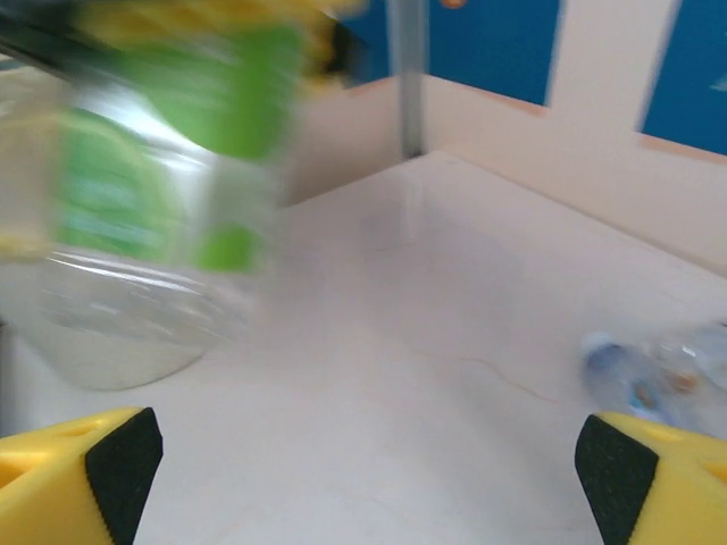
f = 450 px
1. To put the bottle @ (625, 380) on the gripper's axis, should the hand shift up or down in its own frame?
down
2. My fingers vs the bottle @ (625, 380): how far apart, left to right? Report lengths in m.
right 0.210
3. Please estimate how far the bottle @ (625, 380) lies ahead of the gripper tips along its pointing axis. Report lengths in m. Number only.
0.213
